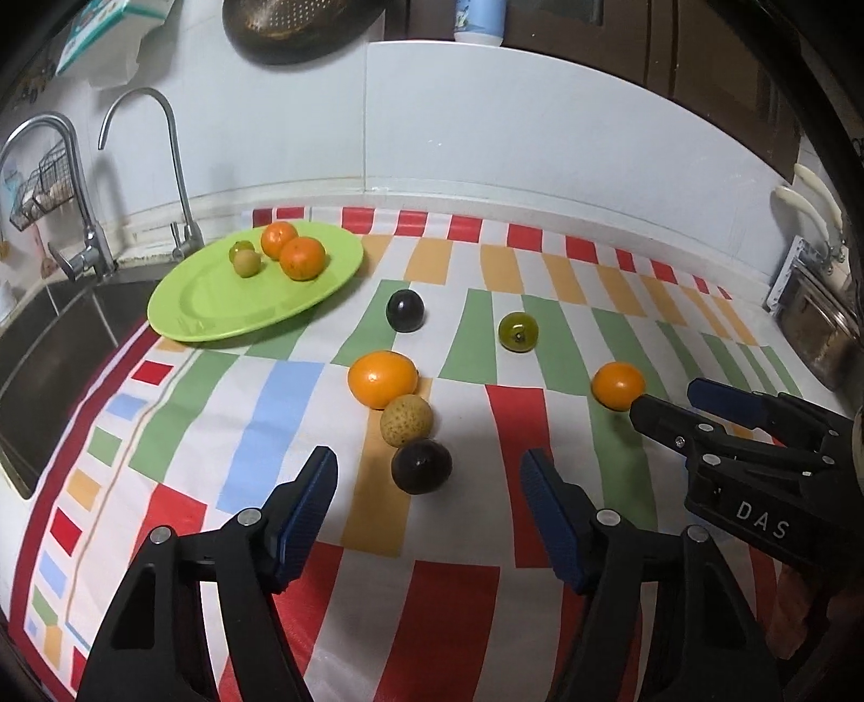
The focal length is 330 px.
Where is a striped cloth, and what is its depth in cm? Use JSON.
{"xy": [459, 594], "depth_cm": 11.5}
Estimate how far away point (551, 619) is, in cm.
10.4
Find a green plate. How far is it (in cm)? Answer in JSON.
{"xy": [216, 319], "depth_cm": 22.8}
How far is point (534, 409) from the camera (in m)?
0.190
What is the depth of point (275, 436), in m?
0.165
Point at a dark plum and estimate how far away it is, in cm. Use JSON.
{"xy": [422, 466], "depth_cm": 13.8}
